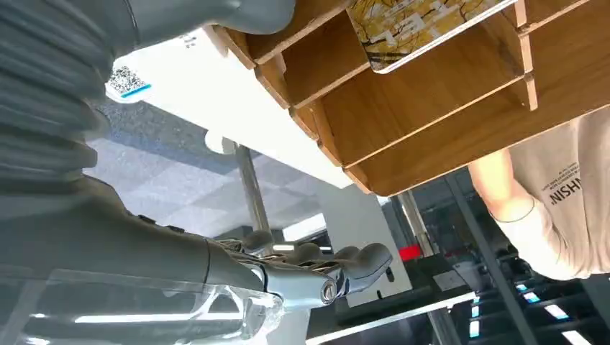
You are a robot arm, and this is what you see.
Prompt: Work out how far the surface at (588,48) is from the camera's viewpoint. Answer in inches.
Response: 6.5

Prompt: How far away from the viewer does the surface at (567,76) sit (inches)?
Response: 6.6

Prompt: The surface at (304,83) vs the surface at (544,80), which is nearer the lens?
Response: surface at (304,83)

Prompt: Distance of the surface at (304,83) relative to the surface at (551,74) (inches)?
Response: 5.5

Prompt: The surface at (551,74) is how far from the camera (inches)?
Response: 6.7

Prompt: How far away does the surface at (549,67) sit from the point where this was shot (inches)?
Response: 6.8

Prompt: what's the real distance the surface at (588,48) to the surface at (544,80)
Answer in inches.
Response: 1.0

